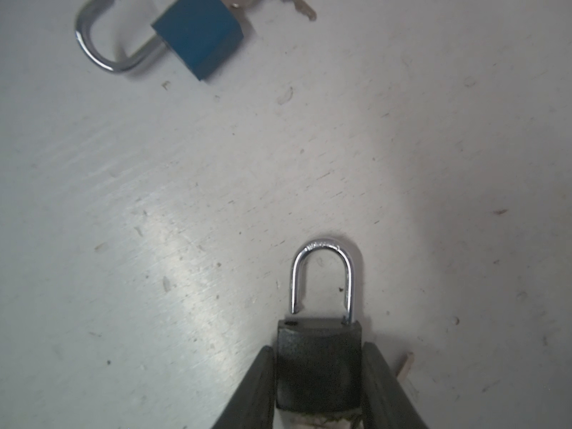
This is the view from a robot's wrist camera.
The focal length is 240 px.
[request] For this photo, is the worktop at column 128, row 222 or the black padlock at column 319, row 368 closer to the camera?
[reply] The black padlock.
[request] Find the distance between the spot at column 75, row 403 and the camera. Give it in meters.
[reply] 0.096 m.
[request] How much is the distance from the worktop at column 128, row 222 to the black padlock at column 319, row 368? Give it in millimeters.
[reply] 89 mm.
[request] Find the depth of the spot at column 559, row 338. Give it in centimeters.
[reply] 8.5 cm.
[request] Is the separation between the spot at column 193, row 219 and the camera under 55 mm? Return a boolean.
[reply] False
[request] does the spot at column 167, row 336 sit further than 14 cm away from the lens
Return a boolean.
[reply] False
